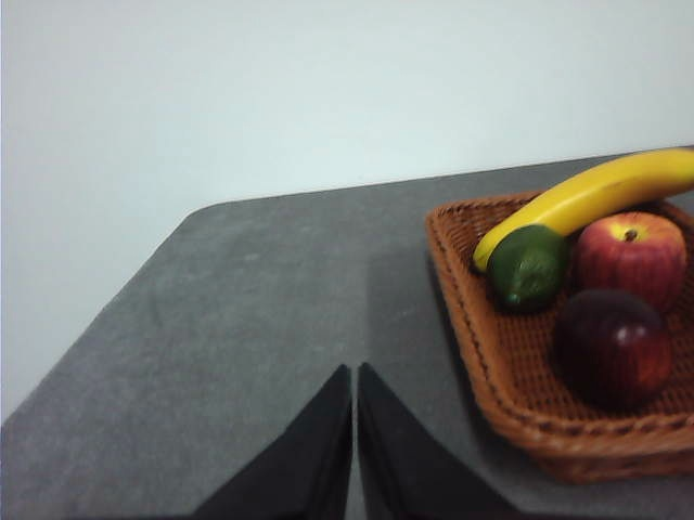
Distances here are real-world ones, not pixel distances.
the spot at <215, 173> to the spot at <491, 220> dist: 44.0 cm.
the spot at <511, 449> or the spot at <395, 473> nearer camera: The spot at <395, 473>.
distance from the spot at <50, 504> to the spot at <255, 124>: 53.3 cm.
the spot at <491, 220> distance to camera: 45.9 cm.
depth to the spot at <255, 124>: 69.9 cm.
